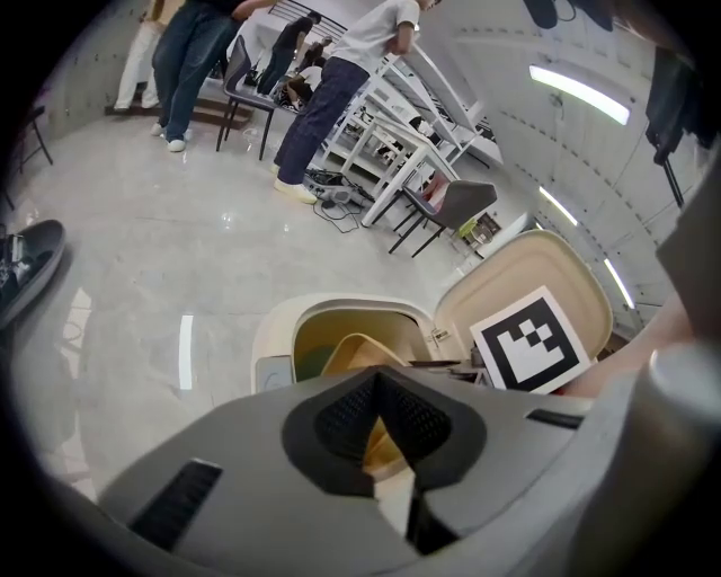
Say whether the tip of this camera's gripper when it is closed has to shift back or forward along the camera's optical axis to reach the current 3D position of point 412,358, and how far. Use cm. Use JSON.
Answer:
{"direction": "forward", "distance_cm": 18.7}

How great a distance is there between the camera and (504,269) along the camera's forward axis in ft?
0.664

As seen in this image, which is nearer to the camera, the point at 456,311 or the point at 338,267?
the point at 456,311

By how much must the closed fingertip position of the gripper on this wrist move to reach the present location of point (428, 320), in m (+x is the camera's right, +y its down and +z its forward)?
(0.091, 0.011, 0.169)

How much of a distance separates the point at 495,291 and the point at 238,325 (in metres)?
0.611

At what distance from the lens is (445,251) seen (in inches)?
92.63

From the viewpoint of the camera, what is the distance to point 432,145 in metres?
0.857

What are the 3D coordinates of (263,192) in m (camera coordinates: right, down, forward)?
(-0.623, -0.529, 0.821)

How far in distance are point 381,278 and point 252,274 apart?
0.658 m

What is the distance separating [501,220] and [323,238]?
6007 mm

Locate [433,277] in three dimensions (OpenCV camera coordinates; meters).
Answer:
(0.558, -0.049, 1.469)

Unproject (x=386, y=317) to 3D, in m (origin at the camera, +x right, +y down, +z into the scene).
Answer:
(0.027, 0.056, 0.279)

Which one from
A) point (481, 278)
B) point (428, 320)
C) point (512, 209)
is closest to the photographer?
point (481, 278)

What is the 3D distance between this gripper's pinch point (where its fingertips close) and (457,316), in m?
0.195

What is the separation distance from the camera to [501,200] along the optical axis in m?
4.320

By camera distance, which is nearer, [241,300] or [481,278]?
[481,278]

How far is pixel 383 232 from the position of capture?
1.405m

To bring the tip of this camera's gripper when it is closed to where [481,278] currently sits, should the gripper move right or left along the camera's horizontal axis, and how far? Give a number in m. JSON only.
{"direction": "right", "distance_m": 0.157}

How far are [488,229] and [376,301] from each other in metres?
6.318

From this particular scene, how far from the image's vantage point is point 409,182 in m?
3.127

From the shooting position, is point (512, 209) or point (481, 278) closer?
point (481, 278)

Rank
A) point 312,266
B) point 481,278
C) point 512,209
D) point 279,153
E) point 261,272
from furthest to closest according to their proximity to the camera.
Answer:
point 512,209 > point 279,153 > point 312,266 > point 261,272 > point 481,278

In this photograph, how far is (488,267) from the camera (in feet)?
0.722

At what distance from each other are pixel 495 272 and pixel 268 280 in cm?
65.1

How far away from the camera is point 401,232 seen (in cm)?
167.4

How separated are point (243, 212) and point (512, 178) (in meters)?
6.621

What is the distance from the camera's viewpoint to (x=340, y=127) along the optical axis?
1.564 m
